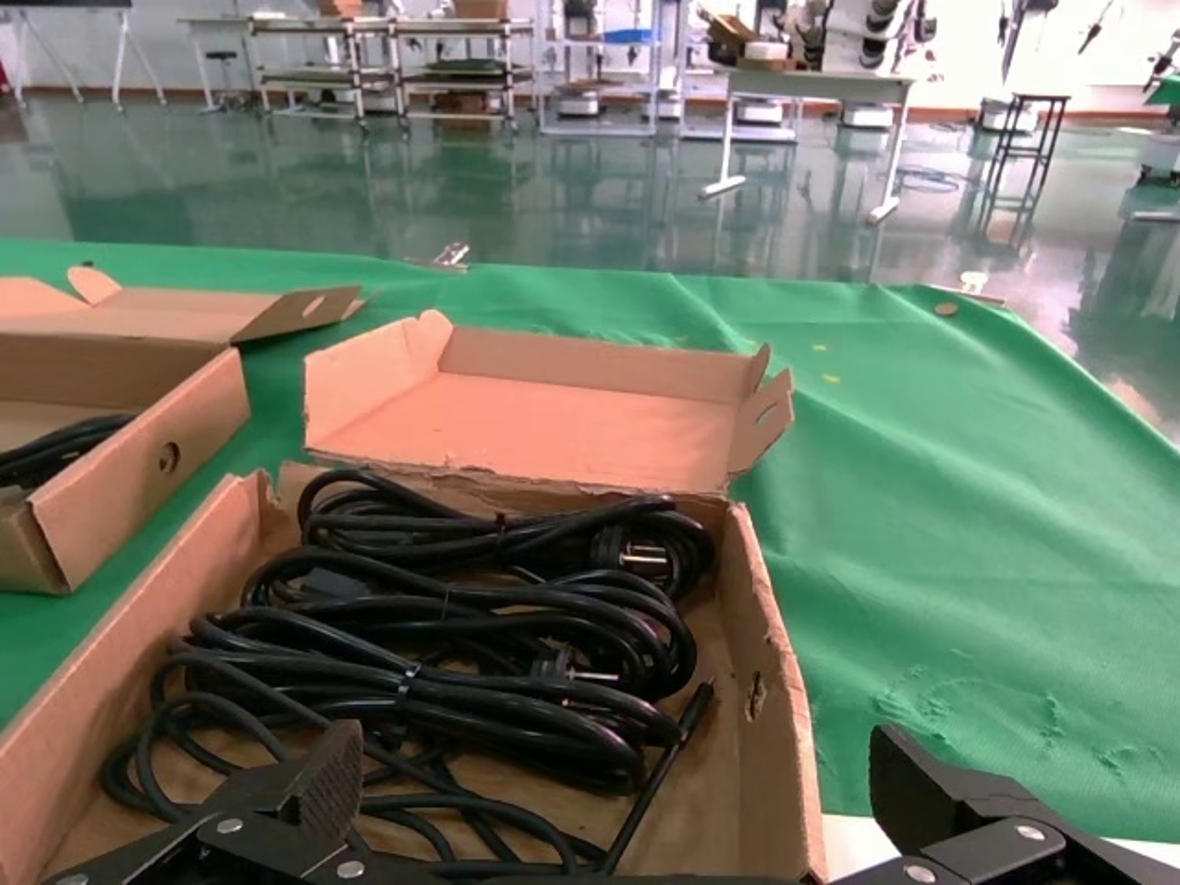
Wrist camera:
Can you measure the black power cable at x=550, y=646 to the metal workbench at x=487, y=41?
532.4 centimetres
